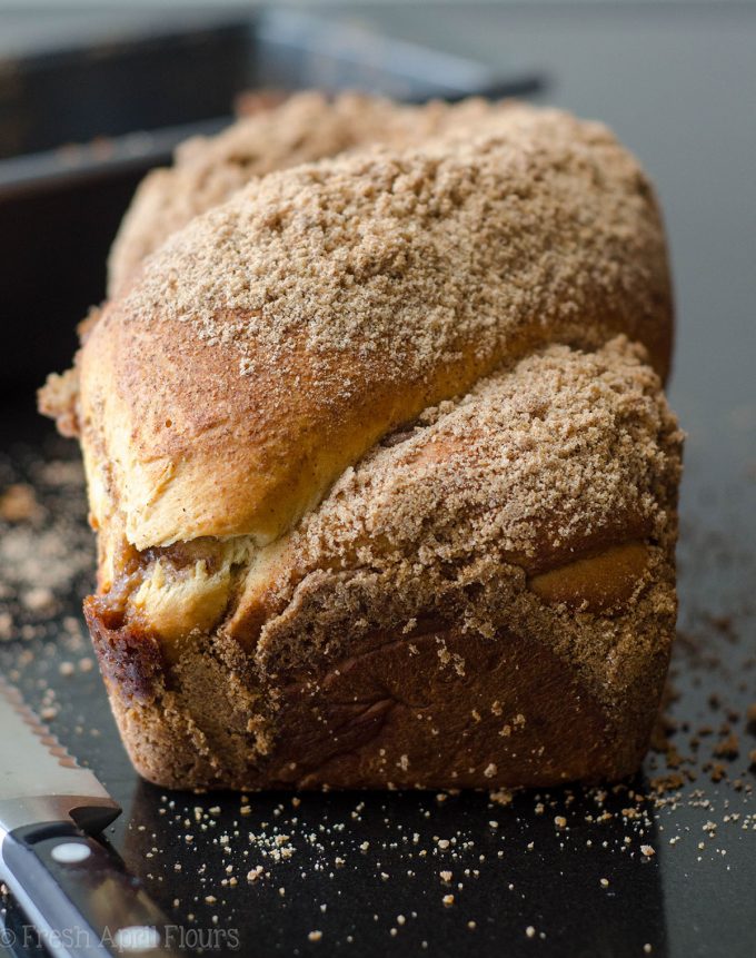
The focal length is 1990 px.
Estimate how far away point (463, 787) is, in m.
0.391
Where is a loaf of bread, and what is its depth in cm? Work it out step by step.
Position in the image: (387, 458)
Opposite edges: (331, 787), (443, 108)
Size in the image = √((443 − 331)² + (787 − 108)²) = 688 px
Physical size ≈ 13.0 cm
Distance from the camera = focal length × physical size / size in the image = 1990 × 13.0 / 688 = 37.6 cm
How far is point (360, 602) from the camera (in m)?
0.364
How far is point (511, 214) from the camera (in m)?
0.405
